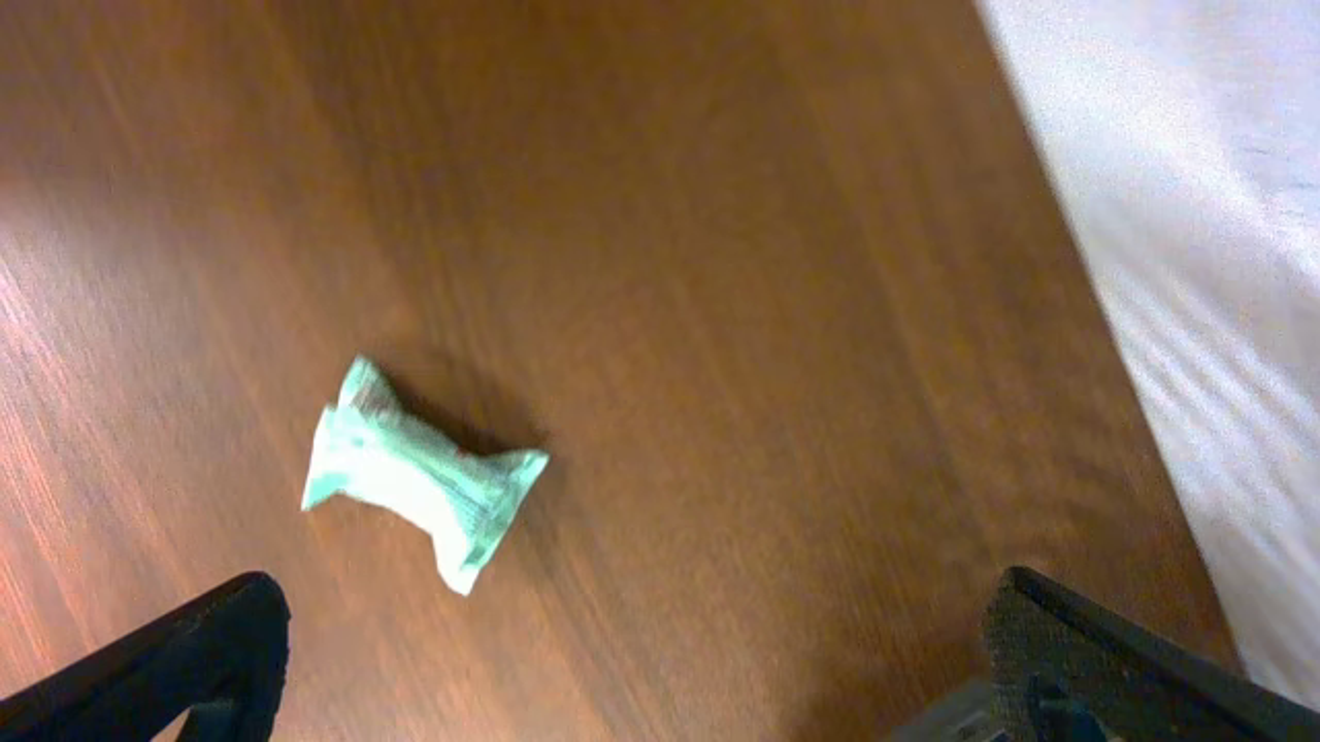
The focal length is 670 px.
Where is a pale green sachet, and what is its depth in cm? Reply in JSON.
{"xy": [386, 460], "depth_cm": 34.2}
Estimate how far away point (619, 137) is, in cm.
41.0
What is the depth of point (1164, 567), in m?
0.471
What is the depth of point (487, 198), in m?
0.396
